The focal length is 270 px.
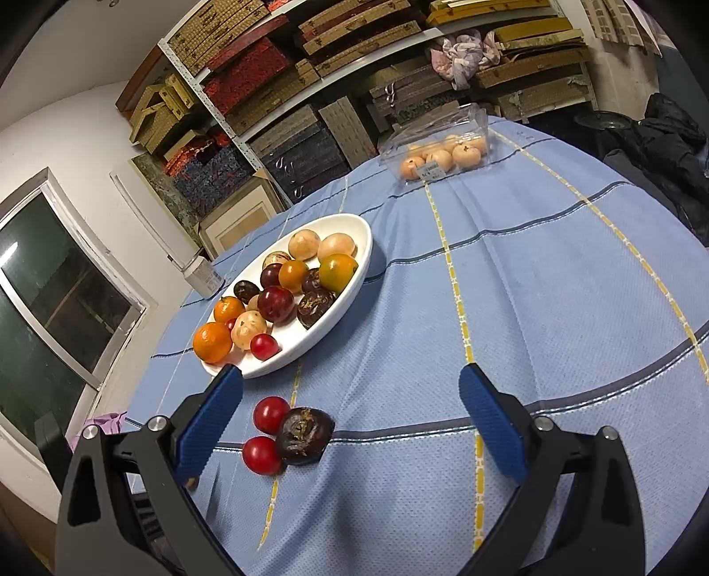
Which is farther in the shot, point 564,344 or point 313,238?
point 313,238

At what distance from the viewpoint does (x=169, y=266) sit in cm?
138.3

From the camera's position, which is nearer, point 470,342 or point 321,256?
point 470,342

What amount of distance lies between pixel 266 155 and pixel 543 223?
56.13 inches

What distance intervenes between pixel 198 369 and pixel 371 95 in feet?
4.542

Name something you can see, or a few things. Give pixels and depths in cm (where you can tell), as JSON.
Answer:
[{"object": "dark jacket", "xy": [665, 146]}, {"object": "tomatoes", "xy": [270, 414], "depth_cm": 18.9}, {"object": "dark fruit", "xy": [305, 437], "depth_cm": 16.5}, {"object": "plate", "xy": [301, 341], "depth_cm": 21.0}]

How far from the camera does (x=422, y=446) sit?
140mm

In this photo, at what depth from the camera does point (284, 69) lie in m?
0.899

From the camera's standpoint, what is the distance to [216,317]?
0.335 m

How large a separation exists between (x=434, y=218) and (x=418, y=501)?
28.0 centimetres

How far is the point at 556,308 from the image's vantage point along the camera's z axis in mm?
146

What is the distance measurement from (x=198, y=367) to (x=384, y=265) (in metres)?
0.313

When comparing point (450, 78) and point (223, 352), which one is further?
point (450, 78)

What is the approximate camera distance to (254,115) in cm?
110.0

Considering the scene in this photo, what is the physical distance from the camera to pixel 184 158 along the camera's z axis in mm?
1355

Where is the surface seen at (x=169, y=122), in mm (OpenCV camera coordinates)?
(-1098, -1028, 1141)

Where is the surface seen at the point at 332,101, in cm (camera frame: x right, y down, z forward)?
(-8.9, -96.0, 113.3)

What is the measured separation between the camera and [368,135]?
3.923ft
